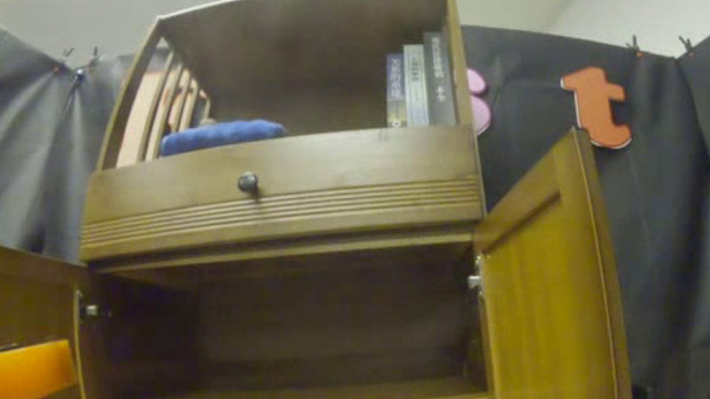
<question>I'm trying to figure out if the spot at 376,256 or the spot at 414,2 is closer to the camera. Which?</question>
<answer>spot at 376,256</answer>
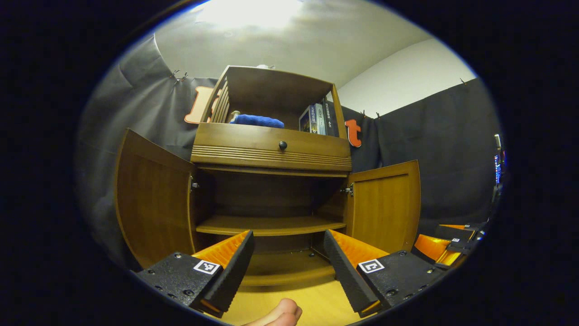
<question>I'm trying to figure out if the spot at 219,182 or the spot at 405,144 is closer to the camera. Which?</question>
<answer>spot at 219,182</answer>
